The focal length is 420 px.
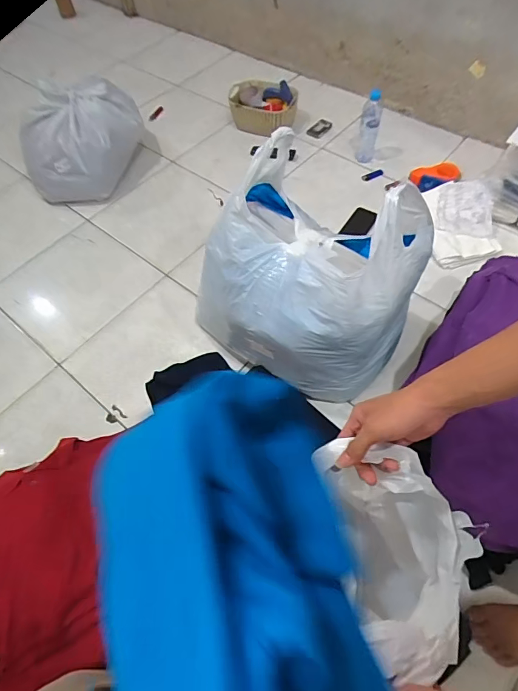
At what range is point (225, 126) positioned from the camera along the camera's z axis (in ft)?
4.92

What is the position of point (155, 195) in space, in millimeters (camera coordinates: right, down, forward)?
(-333, -482, 1355)

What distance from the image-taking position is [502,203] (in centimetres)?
120.9

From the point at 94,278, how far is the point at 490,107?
1.37 m

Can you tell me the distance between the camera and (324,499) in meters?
0.19

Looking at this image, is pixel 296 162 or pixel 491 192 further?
pixel 296 162

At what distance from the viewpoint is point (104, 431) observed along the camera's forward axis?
1.00 m

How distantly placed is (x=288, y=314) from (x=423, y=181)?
82.2cm

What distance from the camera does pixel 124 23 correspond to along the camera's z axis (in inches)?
75.67

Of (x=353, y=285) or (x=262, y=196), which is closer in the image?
(x=353, y=285)

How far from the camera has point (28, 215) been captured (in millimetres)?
1368

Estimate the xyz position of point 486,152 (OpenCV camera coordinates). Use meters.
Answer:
(0.795, -0.676, 1.472)

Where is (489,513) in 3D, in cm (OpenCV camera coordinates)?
(39.3, 28.7, 71.6)

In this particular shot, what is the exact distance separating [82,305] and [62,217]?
0.40 meters

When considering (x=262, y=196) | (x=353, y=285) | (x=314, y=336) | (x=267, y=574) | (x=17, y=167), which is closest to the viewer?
(x=267, y=574)

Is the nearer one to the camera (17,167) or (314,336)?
(314,336)

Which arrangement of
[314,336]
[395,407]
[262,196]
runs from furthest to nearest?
[262,196], [314,336], [395,407]

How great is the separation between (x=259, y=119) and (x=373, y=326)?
1.02 m

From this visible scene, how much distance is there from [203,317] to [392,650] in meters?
0.79

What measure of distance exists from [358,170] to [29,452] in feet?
4.21

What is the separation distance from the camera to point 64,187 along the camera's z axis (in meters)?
1.32

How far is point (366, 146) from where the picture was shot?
4.648ft

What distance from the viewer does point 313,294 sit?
0.78 meters
